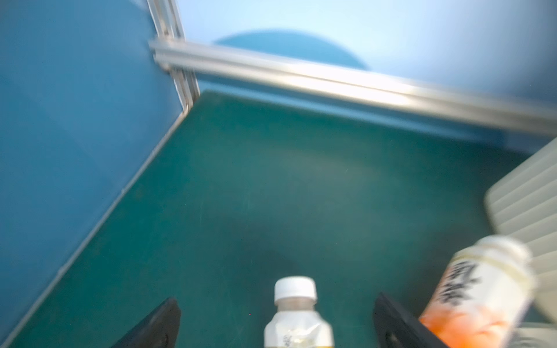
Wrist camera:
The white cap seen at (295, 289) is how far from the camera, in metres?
0.187 metres
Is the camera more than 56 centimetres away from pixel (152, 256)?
no
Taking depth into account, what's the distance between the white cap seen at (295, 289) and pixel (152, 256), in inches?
6.8 inches
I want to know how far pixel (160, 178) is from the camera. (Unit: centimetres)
29.4 centimetres
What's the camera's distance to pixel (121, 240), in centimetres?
24.0 centimetres
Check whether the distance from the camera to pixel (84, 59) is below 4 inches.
no
